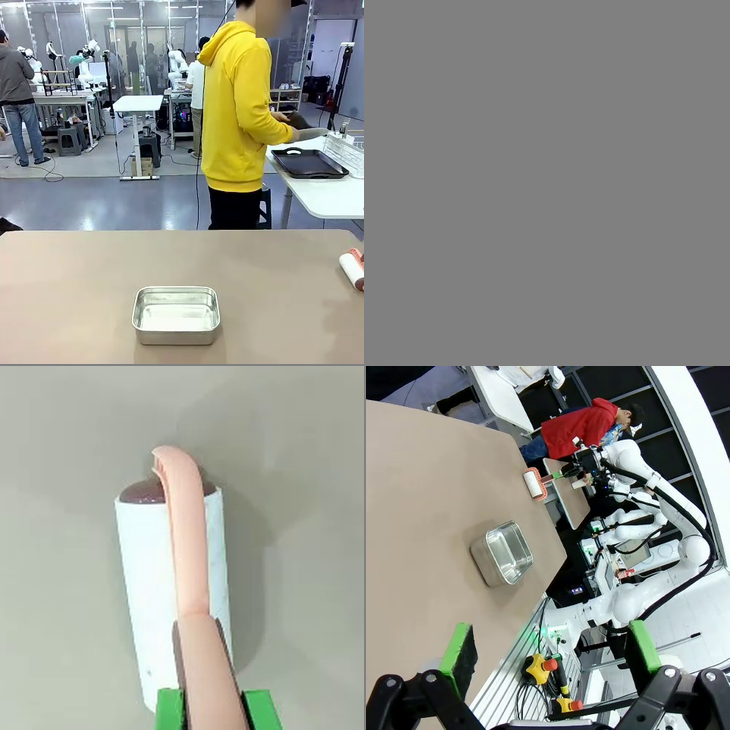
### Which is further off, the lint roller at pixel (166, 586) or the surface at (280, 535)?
the surface at (280, 535)

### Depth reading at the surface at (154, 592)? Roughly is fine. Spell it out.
twenty-one centimetres

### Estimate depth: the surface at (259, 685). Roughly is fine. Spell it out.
twenty-seven centimetres

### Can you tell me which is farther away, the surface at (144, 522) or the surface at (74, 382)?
the surface at (74, 382)

